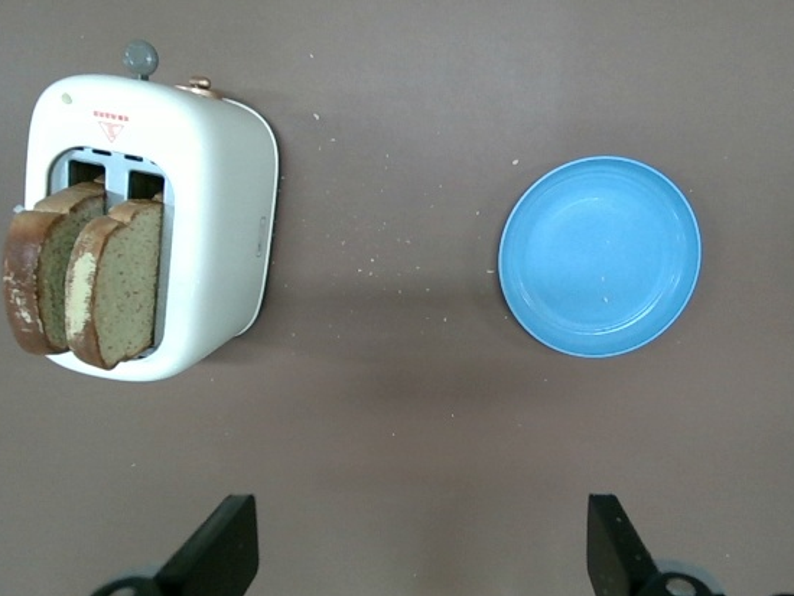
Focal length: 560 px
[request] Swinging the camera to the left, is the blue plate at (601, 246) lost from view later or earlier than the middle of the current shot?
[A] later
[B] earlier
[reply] B
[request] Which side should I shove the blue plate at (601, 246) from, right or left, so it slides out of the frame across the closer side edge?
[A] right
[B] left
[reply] B
